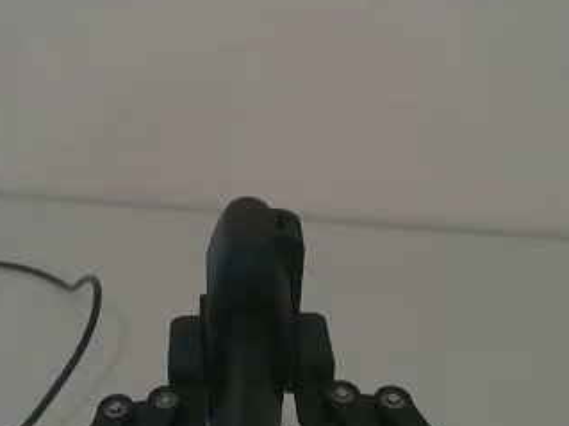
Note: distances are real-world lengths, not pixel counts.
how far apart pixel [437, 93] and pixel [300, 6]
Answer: The Euclidean distance from pixel [437, 93] to pixel [300, 6] measures 11.1 centimetres.
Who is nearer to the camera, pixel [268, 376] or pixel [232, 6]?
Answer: In this photo, of pixel [268, 376] and pixel [232, 6], the one closer to the camera is pixel [268, 376].
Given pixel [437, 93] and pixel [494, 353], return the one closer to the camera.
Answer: Looking at pixel [437, 93] and pixel [494, 353], the camera sits closer to pixel [494, 353].
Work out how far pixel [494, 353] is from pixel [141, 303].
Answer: In the real scene, pixel [494, 353] and pixel [141, 303] are separated by 23.4 centimetres, point to point.
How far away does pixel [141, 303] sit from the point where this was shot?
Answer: In camera coordinates, pixel [141, 303] has a depth of 48.9 centimetres.
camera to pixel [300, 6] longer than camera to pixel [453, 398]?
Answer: yes
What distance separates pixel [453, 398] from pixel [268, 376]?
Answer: distance from pixel [453, 398] to pixel [268, 376] is roughly 25.9 centimetres
